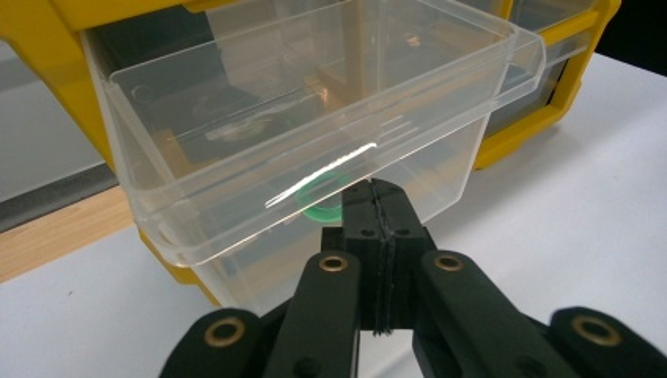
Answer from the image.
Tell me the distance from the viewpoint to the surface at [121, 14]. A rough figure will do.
Estimated at 12 cm.
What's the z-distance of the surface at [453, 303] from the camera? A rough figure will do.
Depth: 6 cm.
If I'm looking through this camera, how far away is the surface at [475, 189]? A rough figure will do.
About 32 cm from the camera.
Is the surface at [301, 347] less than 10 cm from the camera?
yes
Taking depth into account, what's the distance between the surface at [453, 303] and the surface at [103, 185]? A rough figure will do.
Close to 163 cm.
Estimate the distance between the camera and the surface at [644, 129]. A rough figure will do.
About 35 cm from the camera.
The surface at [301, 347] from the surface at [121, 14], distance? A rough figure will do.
Somewhere around 13 cm.
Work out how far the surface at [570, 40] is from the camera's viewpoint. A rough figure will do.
The surface at [570, 40] sits about 29 cm away.
